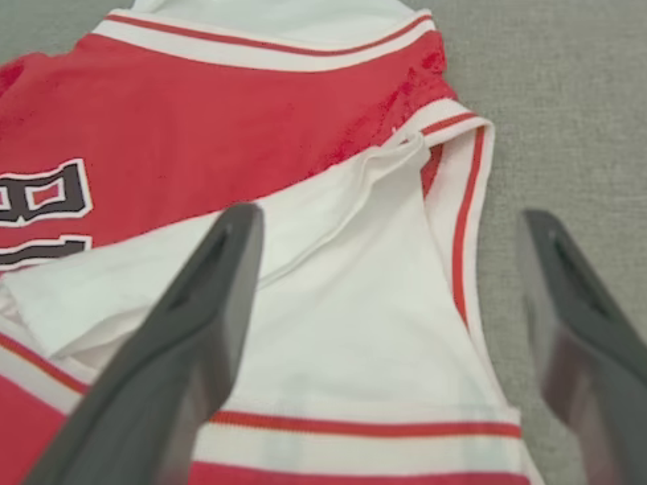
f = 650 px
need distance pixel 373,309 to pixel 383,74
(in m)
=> Between pixel 373,309 and pixel 383,74, the distance is 0.106 meters.
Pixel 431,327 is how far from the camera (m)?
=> Pixel 431,327 is at a depth of 0.189 meters.
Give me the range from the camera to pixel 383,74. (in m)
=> The range from the camera to pixel 383,74 is 0.253 meters.
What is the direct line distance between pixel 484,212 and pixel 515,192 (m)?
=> Taking depth into account, pixel 484,212 and pixel 515,192 are 0.014 meters apart.
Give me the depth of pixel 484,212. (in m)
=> From where the picture was taken, pixel 484,212 is about 0.224 meters away.
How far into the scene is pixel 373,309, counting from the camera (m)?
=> The camera sees pixel 373,309 at a depth of 0.194 meters.
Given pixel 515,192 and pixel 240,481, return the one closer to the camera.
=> Of the two, pixel 515,192 and pixel 240,481, the one nearest the camera is pixel 240,481.
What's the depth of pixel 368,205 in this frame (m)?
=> Looking through the camera, pixel 368,205 is about 0.212 meters away.
